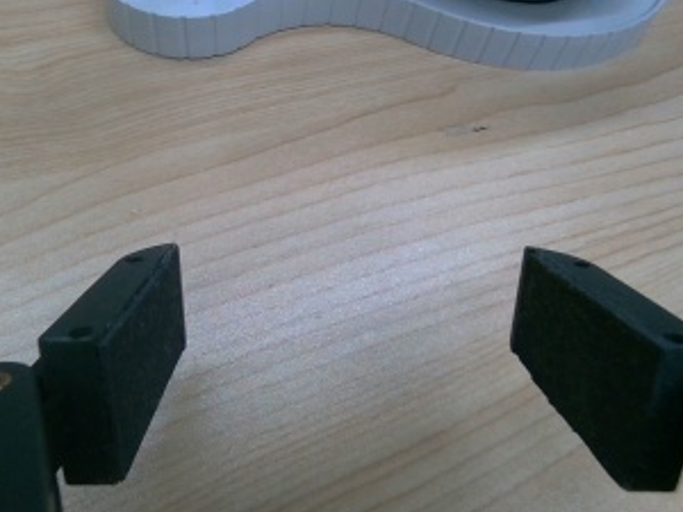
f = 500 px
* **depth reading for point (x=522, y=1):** 20 cm
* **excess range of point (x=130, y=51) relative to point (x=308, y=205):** 2 cm
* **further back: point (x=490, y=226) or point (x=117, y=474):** point (x=490, y=226)
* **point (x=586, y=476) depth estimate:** 12 cm
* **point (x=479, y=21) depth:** 19 cm
